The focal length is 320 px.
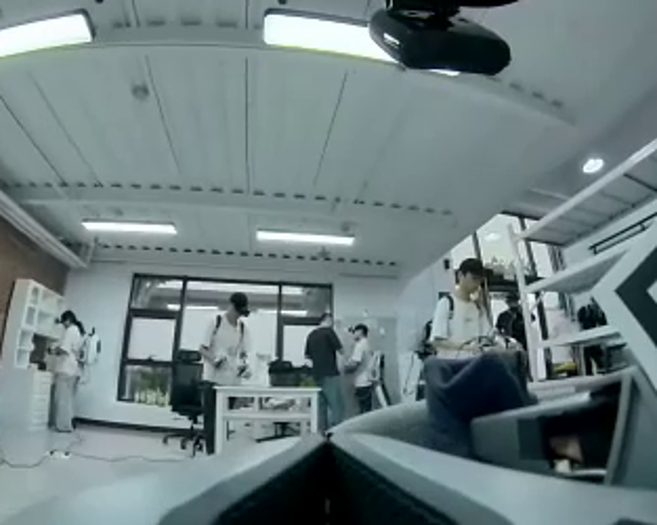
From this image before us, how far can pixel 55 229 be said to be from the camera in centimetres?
394.8

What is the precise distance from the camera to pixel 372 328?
5.055 m

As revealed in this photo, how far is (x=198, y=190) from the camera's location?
3506 millimetres

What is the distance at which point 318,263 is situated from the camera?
552.3 cm

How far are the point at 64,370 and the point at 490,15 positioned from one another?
19.139ft

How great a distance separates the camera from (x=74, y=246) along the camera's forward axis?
4433mm

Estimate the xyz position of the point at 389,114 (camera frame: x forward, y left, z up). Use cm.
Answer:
(256.3, -52.4, 127.1)

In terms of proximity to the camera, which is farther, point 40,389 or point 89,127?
point 40,389

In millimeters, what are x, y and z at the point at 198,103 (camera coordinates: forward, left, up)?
(2354, 1065, 1318)

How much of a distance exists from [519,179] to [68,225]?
601.2 centimetres

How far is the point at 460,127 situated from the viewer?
2.652 m

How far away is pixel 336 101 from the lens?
2.436 metres

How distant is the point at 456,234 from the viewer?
13.948 ft

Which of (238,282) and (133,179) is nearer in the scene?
(133,179)

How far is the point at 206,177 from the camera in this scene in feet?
10.859

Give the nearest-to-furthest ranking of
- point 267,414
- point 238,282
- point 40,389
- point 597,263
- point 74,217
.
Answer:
1. point 597,263
2. point 267,414
3. point 40,389
4. point 74,217
5. point 238,282

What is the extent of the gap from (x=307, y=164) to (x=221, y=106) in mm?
1075

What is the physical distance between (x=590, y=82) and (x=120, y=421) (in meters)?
6.996

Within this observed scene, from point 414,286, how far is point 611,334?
13.876 ft

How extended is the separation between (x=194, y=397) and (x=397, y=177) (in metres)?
3.741

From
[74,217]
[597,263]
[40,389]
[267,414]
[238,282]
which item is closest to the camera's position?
[597,263]

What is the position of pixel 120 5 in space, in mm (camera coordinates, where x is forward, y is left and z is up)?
(1469, 1304, 1655)

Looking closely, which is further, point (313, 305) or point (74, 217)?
point (313, 305)
